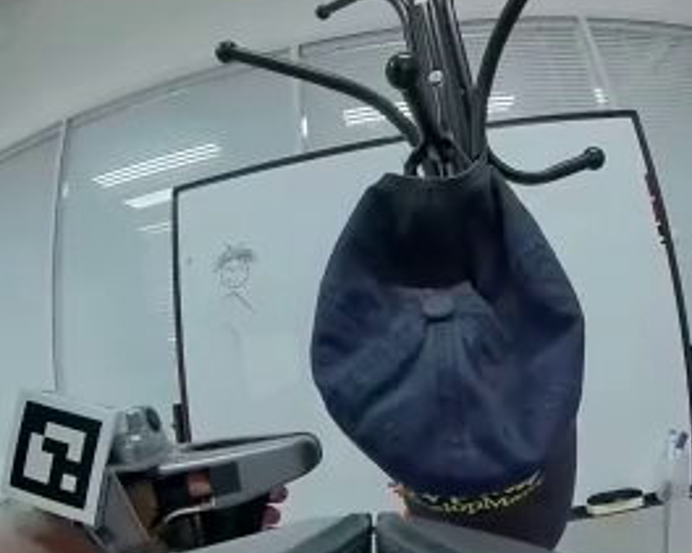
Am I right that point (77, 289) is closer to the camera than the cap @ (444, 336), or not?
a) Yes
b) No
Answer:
b)
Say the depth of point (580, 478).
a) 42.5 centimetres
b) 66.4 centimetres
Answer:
b)
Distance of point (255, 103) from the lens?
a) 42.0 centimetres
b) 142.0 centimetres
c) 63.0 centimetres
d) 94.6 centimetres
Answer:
b)
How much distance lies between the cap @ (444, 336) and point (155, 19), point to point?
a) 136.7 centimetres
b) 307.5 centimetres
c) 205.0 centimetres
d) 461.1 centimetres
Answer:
c)
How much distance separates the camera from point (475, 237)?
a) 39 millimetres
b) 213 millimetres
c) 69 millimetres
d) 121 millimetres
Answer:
b)
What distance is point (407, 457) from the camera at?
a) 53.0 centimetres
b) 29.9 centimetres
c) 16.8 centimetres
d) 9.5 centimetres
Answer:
c)
